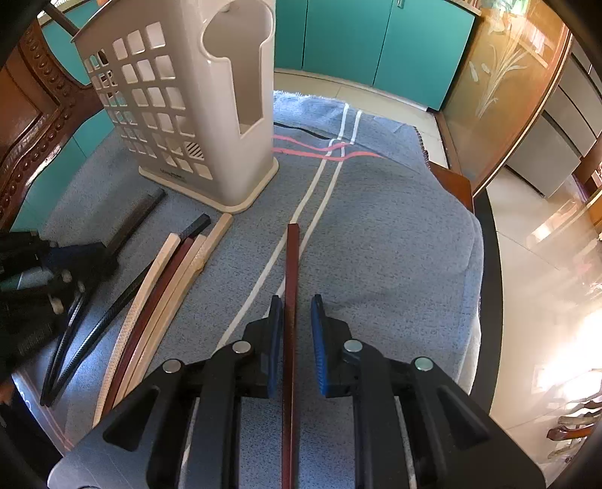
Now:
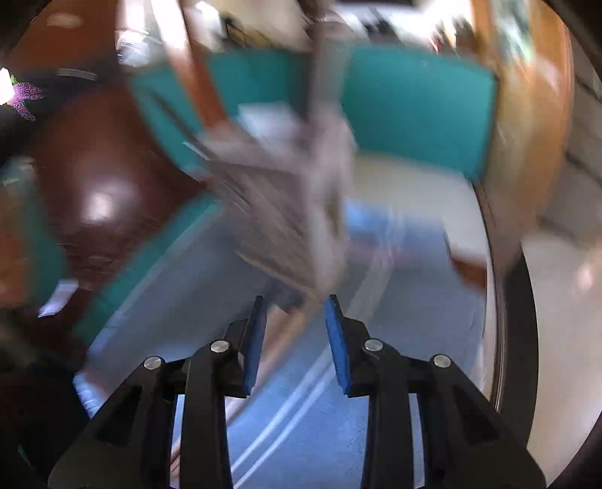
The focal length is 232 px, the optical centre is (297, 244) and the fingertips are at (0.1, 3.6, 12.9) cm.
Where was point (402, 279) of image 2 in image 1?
[362, 183]
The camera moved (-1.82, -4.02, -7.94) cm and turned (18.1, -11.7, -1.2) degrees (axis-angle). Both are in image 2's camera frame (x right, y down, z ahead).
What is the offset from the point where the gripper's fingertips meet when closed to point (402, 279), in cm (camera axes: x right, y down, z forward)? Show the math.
In image 1: (362, 183)
Lens distortion: too large to triangulate
Estimated depth ~ 20.8 cm
Right of the camera ~ 10.2 cm
Down from the camera ~ 3.4 cm
From the fingertips = (right, down, depth) - fingertips = (10.2, 3.4, 20.8) - (0.1, 3.6, 12.9) = (10.1, -0.2, 7.9) cm
Between the fingers? no
